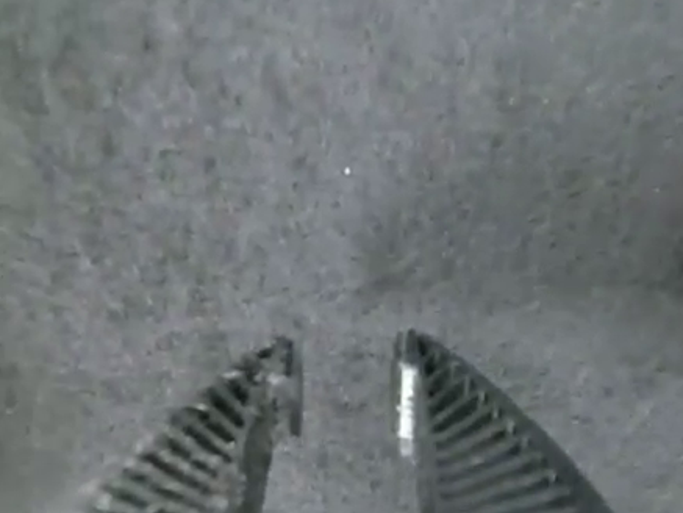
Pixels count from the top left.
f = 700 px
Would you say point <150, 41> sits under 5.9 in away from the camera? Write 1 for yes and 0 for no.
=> 1
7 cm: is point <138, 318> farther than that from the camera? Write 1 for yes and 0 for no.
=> 1
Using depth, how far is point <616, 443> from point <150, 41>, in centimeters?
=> About 11.8 cm.
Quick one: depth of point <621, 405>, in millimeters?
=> Roughly 140 mm from the viewpoint.
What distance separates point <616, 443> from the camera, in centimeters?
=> Close to 14.4 cm.
